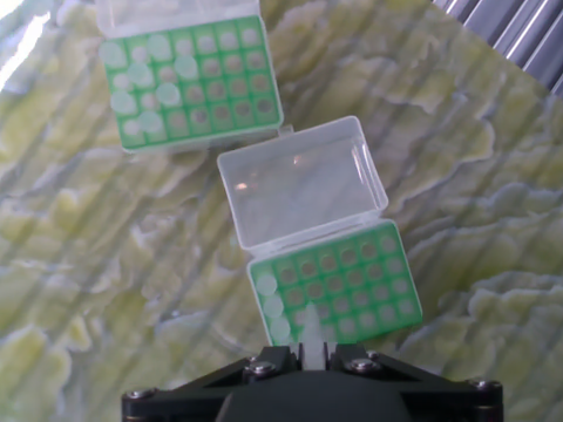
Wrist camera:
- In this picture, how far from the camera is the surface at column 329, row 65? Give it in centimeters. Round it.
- 54 centimeters
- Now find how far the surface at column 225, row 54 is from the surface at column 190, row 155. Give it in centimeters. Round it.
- 16 centimeters
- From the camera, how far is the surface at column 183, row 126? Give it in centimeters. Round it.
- 41 centimeters
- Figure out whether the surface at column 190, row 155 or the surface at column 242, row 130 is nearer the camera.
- the surface at column 242, row 130
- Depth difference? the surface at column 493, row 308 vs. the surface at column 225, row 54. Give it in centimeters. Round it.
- 15 centimeters
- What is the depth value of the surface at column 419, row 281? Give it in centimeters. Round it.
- 55 centimeters
